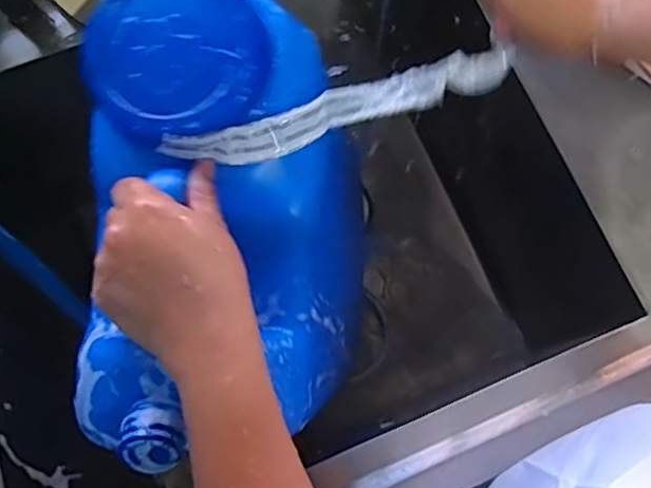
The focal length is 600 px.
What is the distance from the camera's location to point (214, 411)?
32.0cm

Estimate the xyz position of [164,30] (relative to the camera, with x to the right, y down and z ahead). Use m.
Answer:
(-0.105, -0.140, 0.390)

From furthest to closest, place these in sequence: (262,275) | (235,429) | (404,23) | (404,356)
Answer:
(404,356) → (404,23) → (262,275) → (235,429)

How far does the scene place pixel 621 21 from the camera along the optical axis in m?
0.39

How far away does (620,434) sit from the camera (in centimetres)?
37.1

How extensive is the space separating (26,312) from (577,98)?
21.32 inches

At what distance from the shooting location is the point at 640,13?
0.39 m

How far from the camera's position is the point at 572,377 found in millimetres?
483

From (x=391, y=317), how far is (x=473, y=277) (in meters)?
0.13

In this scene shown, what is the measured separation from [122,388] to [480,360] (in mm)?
567

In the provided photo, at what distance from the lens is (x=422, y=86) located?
42.7 centimetres

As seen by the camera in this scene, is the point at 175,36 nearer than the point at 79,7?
Yes

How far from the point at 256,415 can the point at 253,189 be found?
15.8 centimetres

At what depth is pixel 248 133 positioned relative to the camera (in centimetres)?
38.8

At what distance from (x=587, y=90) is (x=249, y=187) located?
13.22 inches

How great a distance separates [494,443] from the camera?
477 millimetres

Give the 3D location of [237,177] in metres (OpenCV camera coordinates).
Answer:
(-0.060, -0.045, 0.411)

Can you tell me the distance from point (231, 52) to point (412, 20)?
35.0cm

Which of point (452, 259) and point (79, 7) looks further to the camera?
point (452, 259)

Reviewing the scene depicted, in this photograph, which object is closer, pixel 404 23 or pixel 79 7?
pixel 79 7

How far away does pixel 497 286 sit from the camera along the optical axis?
85.0 centimetres

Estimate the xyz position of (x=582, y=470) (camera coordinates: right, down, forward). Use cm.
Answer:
(15.7, 13.8, 37.4)

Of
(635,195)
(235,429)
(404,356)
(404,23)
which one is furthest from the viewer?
(404,356)
